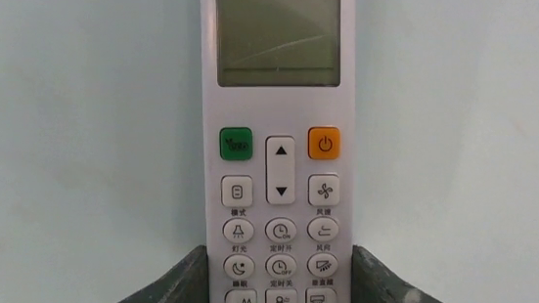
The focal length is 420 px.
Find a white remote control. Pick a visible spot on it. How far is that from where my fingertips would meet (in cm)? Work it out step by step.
Where the fingertips would meet: at (281, 256), depth ~ 14.9 cm
White remote control: at (280, 118), depth ~ 11.6 cm
Ahead = object depth - fingertip depth = 11.6 - 14.9 = -3.3 cm
Right of the fingertips ~ 0.0 cm
Down from the fingertips ~ -4.2 cm
Straight-line distance = sqrt(ahead**2 + right**2 + down**2) = sqrt((-3.3)**2 + 0.0**2 + (-4.2)**2) = 5.3 cm
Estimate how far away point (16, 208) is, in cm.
14.3
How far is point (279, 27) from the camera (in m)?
0.112
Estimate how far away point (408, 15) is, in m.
0.144
